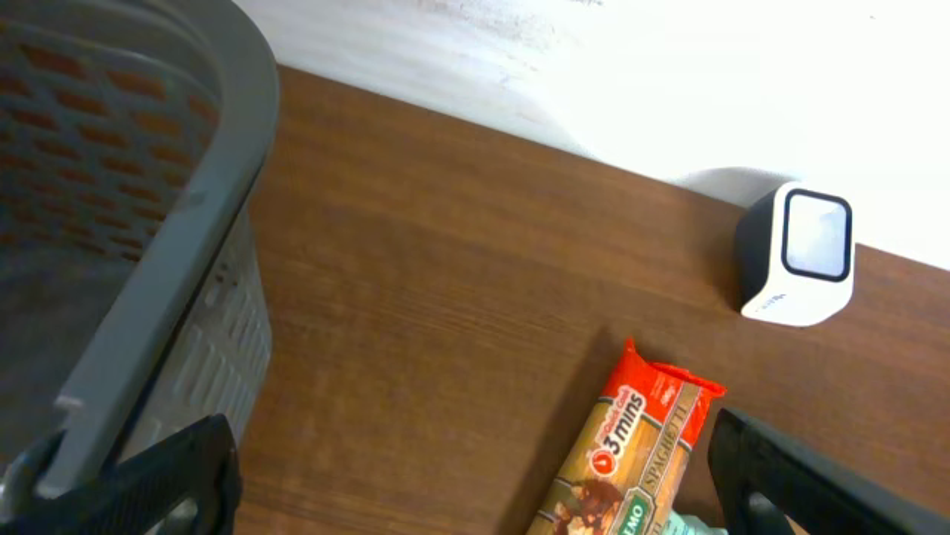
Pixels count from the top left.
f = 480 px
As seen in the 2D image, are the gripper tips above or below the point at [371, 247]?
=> In the 2D image, the gripper tips are below the point at [371, 247].
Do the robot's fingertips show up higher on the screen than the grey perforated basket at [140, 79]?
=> No.
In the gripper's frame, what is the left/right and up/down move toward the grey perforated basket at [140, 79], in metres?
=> To line the gripper up with the grey perforated basket at [140, 79] in its own frame, it should move 0.155 m to the left and 0.054 m up.
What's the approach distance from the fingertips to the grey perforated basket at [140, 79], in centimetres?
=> Along the tool axis, the grey perforated basket at [140, 79] sits beyond the tool tip by 16.4 cm.
